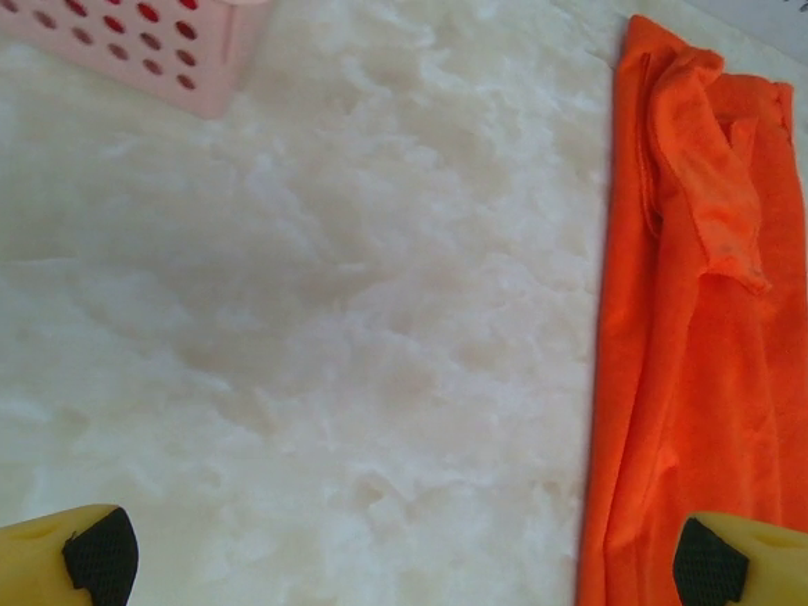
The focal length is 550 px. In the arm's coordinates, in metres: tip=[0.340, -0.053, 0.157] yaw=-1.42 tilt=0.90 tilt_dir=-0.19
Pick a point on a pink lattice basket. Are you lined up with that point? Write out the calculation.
Pink lattice basket: pixel (182, 52)
Going straight down, the gripper lands at: (263, 542)
Offset right in the picture ≈ -0.060 m
Offset up in the picture ≈ 0.188 m
Picture right, in the arm's axes = (cos(yaw), sin(yaw)) = (cos(-1.42), sin(-1.42)) = (0.150, -0.989)
Picture up, in the arm's axes = (-sin(yaw), cos(yaw)) = (0.989, 0.150)
Move = offset right × picture right + offset up × picture up = -0.060 × (0.150, -0.989) + 0.188 × (0.989, 0.150) = (0.177, 0.088) m
Target = tip + move = (0.340, -0.053) + (0.177, 0.088) = (0.517, 0.035) m
Distance to move = √(0.177² + 0.088²) = 0.198 m
Lined up (within 0.02 m)? 0.198 ≥ 0.02, so no
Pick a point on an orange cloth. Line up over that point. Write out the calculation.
Orange cloth: pixel (706, 422)
Going straight down, the gripper lands at: (263, 542)
Offset right in the picture ≈ 0.240 m
Offset up in the picture ≈ 0.067 m
Picture right, in the arm's axes = (cos(yaw), sin(yaw)) = (cos(-1.42), sin(-1.42)) = (0.150, -0.989)
Picture up, in the arm's axes = (-sin(yaw), cos(yaw)) = (0.989, 0.150)
Move = offset right × picture right + offset up × picture up = 0.240 × (0.150, -0.989) + 0.067 × (0.989, 0.150) = (0.102, -0.227) m
Target = tip + move = (0.340, -0.053) + (0.102, -0.227) = (0.442, -0.280) m
Distance to move = √(0.102² + (-0.227)²) = 0.249 m
Already lined up (within 0.02 m)? 0.249 ≥ 0.02, so no
